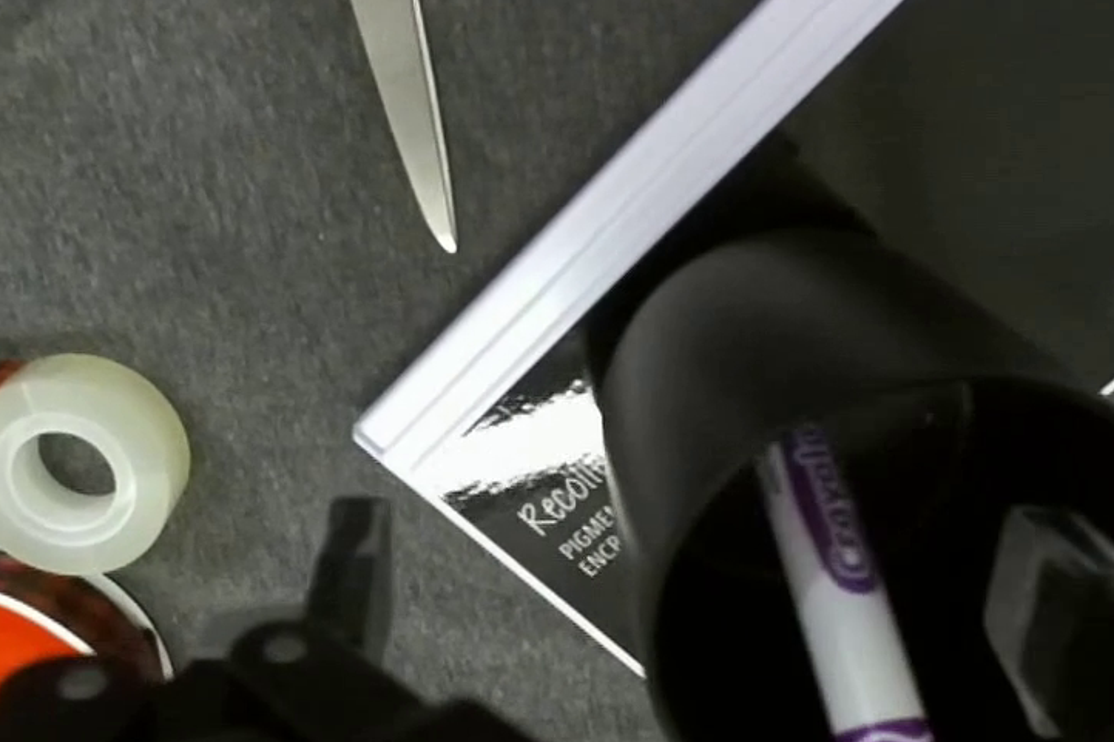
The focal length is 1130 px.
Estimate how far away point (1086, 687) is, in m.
0.139
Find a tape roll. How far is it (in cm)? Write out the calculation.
Position in the image: (77, 534)
Edges: (16, 555), (128, 369)
Size in the image = √((128 - 16)² + (555 - 369)²) = 217 px
Actual size ≈ 5.6 cm
Distance from the camera = focal length × actual size / size in the image = 1130 × 5.6 / 217 = 29.2 cm
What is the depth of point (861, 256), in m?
0.238
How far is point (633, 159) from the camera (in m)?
0.261
